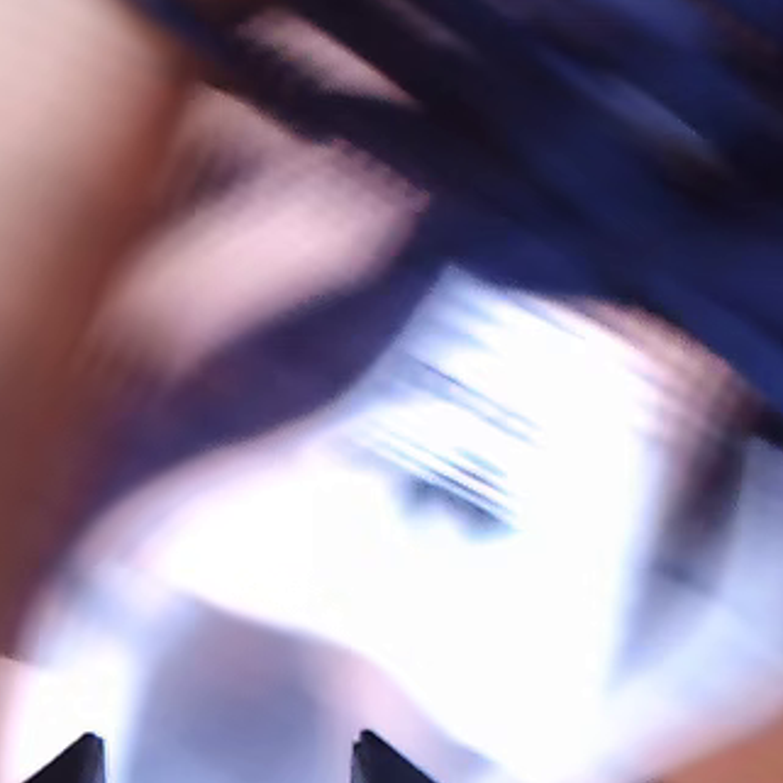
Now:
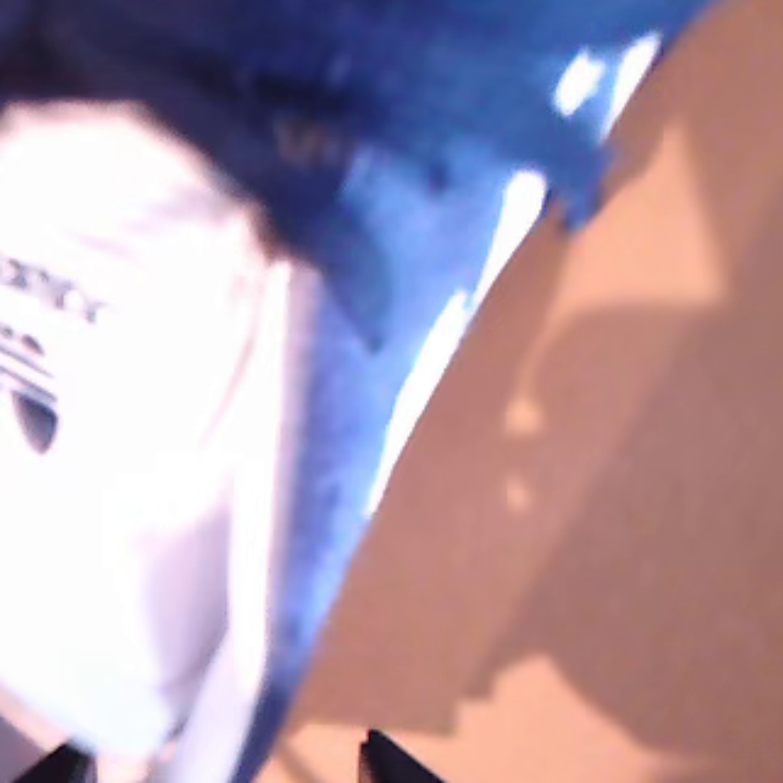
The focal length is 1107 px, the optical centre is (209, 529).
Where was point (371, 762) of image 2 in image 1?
on the gripper
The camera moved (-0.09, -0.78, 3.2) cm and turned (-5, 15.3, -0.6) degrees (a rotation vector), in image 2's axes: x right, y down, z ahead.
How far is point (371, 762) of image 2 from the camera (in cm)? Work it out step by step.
In image 1: it moves with the camera, so can't triangulate
Depth by eye ≈ 12.2 cm
